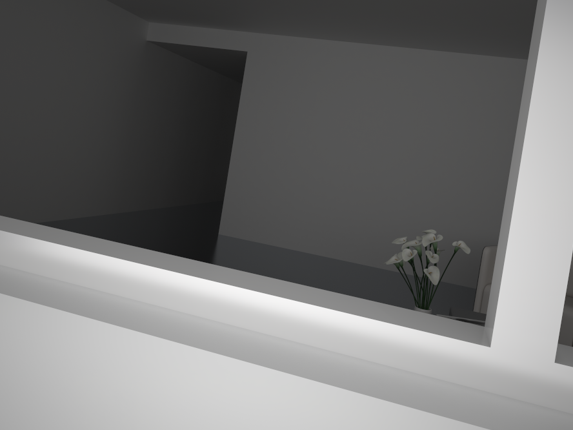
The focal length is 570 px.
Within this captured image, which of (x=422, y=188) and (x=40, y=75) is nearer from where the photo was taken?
(x=40, y=75)

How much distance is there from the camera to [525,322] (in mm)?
791

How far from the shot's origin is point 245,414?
4.10ft

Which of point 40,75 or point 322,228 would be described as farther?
point 322,228

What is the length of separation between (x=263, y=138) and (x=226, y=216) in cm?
106

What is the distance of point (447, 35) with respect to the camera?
17.9 feet

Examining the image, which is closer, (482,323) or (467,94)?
(482,323)

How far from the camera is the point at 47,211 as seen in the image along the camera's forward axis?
596 cm

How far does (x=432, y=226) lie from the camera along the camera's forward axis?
6.35m

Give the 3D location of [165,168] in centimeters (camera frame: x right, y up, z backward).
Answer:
(-179, 68, -834)

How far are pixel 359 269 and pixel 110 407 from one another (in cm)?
507

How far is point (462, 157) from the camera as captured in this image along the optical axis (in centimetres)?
621

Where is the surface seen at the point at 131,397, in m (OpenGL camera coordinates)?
(-0.35, -0.41, -1.32)

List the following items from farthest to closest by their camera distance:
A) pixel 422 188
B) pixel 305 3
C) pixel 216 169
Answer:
pixel 216 169
pixel 422 188
pixel 305 3

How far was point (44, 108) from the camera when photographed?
556 centimetres

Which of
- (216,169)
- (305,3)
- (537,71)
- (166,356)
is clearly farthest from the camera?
(216,169)

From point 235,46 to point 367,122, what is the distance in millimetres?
1880

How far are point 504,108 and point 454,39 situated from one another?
1.04 m

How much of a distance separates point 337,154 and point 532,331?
19.2 feet

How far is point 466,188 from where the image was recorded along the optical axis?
20.4 ft

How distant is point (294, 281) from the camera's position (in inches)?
204

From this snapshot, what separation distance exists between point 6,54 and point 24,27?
0.33m

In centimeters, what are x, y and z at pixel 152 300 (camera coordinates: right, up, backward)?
(-22, -14, -94)
